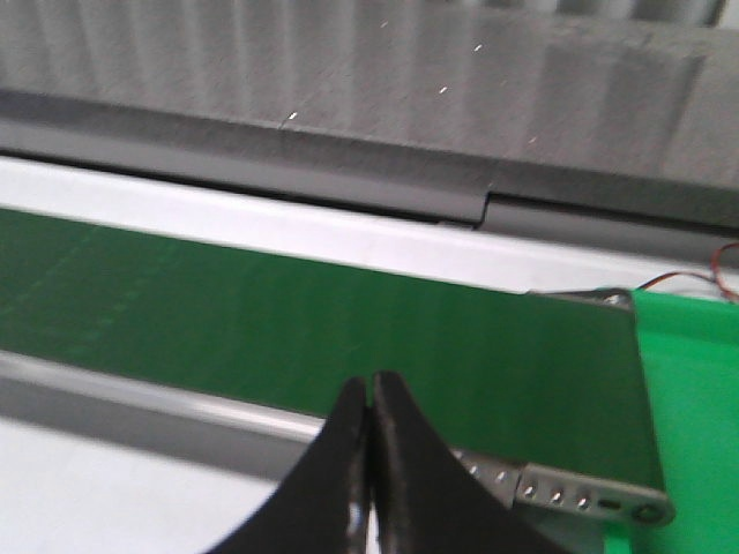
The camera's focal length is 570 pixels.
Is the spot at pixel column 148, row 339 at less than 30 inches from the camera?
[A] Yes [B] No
A
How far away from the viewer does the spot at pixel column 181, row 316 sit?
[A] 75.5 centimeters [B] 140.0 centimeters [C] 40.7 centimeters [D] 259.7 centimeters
C
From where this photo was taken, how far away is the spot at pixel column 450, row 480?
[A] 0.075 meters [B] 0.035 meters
A
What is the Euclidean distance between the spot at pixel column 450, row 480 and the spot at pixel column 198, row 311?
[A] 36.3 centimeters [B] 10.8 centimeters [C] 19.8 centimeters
A
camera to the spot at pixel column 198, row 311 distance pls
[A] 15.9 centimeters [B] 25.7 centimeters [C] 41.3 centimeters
C
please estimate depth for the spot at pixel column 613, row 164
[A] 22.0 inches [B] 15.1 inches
A
